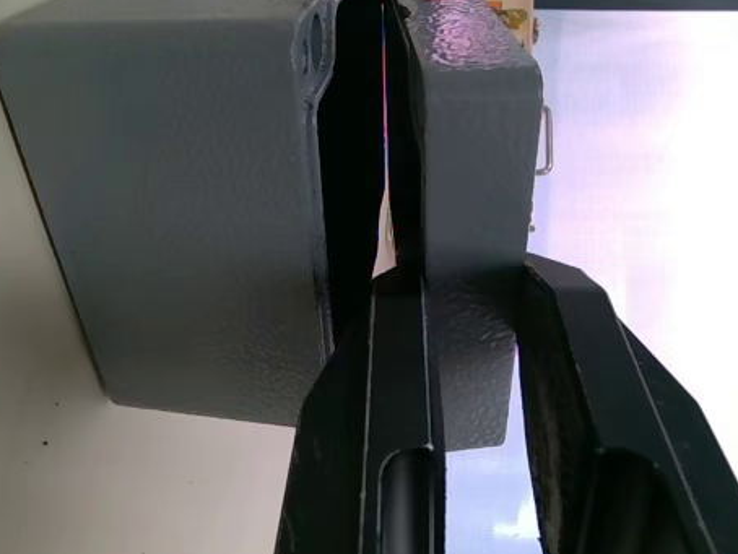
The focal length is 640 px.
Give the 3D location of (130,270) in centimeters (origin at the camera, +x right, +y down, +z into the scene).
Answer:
(-3.6, -0.1, 9.6)

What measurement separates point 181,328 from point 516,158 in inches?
2.26

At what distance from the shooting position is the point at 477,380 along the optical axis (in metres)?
0.101

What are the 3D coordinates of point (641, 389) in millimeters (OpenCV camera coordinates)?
(28, 12, 67)

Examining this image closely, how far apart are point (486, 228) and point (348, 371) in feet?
0.092

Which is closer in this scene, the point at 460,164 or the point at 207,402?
the point at 460,164

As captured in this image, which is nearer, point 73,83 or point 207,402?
point 73,83

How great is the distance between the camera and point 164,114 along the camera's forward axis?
0.080 metres

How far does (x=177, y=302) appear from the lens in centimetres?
9.8

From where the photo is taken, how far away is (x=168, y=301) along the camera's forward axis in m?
0.098

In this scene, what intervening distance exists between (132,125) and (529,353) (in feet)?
0.199

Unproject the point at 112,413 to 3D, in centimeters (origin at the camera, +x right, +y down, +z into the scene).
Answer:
(-4.9, 2.6, 12.3)

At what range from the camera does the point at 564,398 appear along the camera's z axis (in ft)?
0.228

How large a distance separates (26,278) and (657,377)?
8.6 cm

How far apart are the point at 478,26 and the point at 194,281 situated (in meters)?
0.057

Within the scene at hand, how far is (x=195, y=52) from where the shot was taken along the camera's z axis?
76 mm

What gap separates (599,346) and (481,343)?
0.028m

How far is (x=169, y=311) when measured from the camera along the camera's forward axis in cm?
9.9

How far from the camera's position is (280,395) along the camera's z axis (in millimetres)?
106

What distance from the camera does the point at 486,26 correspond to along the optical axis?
94 millimetres

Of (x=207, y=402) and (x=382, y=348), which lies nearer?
(x=382, y=348)
